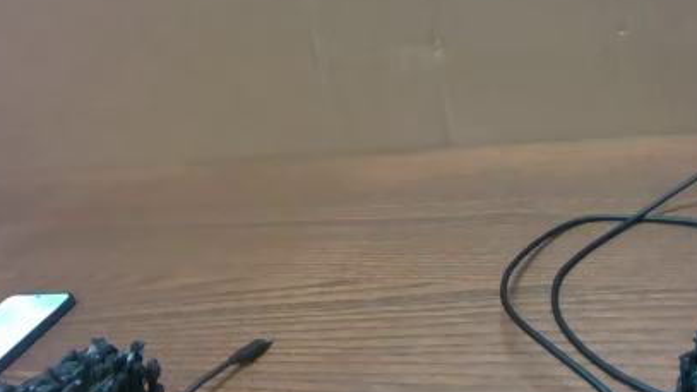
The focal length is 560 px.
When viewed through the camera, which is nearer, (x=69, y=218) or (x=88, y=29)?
(x=69, y=218)

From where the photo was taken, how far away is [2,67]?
85.2 centimetres

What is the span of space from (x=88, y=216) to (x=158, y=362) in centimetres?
34.7

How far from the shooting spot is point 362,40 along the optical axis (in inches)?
24.63

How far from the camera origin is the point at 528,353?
1.104 feet

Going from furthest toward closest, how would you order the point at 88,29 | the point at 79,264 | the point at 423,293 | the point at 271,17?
1. the point at 88,29
2. the point at 271,17
3. the point at 79,264
4. the point at 423,293

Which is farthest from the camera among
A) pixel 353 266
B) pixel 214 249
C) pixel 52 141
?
pixel 52 141

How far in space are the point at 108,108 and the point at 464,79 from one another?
508mm

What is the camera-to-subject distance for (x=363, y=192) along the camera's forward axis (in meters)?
0.59

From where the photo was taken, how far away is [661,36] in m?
0.51

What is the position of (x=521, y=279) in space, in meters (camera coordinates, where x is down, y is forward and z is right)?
(0.062, 0.401, 0.128)

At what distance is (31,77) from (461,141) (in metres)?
0.63

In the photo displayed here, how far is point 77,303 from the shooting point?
527mm

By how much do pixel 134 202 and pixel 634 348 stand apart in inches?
23.22

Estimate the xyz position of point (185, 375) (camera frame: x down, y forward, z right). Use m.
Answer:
(0.123, 0.403, -0.110)

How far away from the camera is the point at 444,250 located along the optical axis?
45.8cm

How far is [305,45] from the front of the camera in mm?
655

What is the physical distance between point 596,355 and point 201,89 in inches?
23.13

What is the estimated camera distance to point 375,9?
60.2cm

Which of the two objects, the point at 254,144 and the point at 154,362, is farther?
the point at 254,144

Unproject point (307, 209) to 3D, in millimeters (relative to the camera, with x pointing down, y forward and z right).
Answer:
(14, 586, -41)

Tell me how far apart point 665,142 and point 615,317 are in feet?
0.89

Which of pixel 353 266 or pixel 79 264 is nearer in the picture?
pixel 353 266
